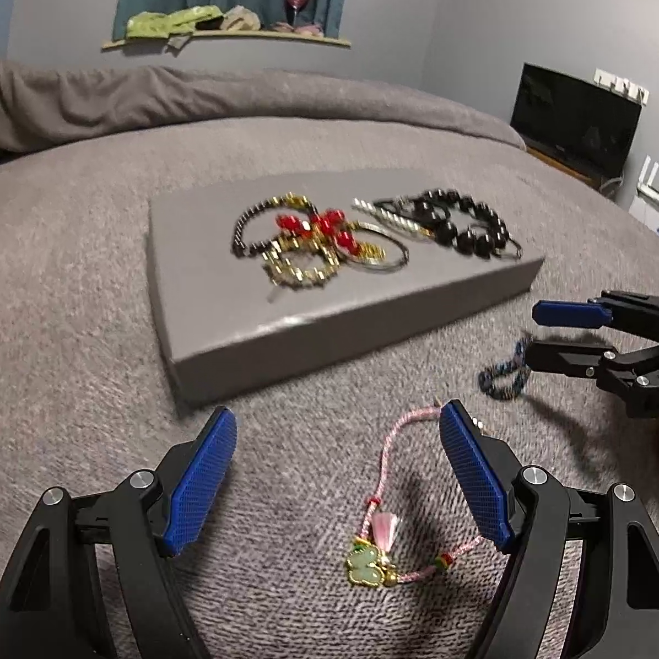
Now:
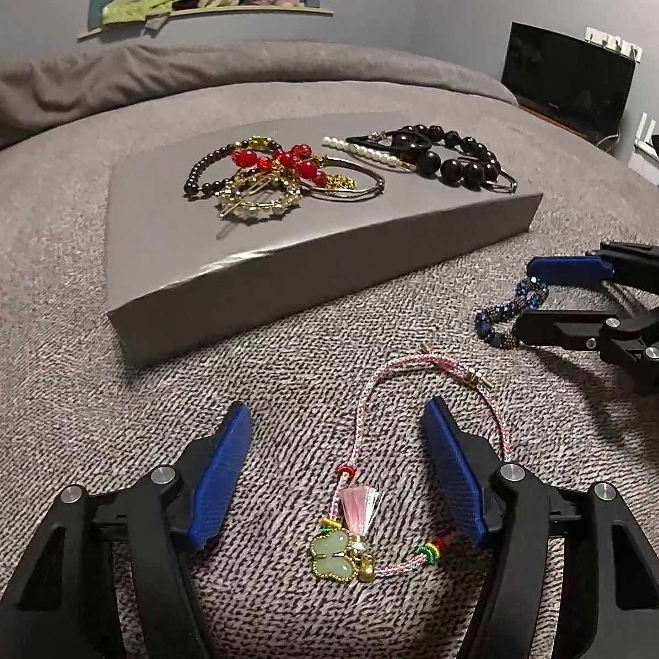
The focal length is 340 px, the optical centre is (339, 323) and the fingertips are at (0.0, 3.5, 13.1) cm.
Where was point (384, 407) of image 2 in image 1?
[402, 449]
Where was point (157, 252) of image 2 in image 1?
[215, 308]
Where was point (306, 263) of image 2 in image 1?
[343, 327]
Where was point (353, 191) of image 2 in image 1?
[382, 261]
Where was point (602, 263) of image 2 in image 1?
[602, 310]
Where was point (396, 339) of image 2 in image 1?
[413, 393]
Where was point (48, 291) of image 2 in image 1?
[90, 323]
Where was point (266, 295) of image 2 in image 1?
[308, 352]
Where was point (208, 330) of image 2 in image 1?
[256, 378]
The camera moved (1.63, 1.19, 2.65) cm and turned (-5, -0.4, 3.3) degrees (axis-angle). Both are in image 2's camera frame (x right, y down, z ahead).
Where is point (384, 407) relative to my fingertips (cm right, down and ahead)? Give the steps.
Same point in image 1: (402, 449)
Lens distortion: too large to triangulate
Depth by eye: about 12.0 cm
Right of the camera = (x - centre x) * depth / focal length = (384 - 339) * 12.0 / 340 = 1.6 cm
Down from the camera = (y - centre y) * depth / focal length = (407 - 323) * 12.0 / 340 = 3.0 cm
Offset = (right, down, depth) - fingertips = (1.6, 3.0, 12.0) - (0.0, 3.5, 13.1) = (1.6, -0.5, -1.1) cm
Would the fingertips close on that exact spot? yes
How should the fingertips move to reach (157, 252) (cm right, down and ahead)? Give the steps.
Same point in image 1: (215, 308)
Lens distortion: too large to triangulate
Depth by eye: about 11.9 cm
Right of the camera: about -7.2 cm
Down from the camera: about -2.8 cm
Offset = (right, down, depth) - fingertips = (-7.2, -2.8, 11.9) - (0.0, 3.5, 13.1) = (-7.2, -6.3, -1.2) cm
Would the fingertips close on that exact spot? no
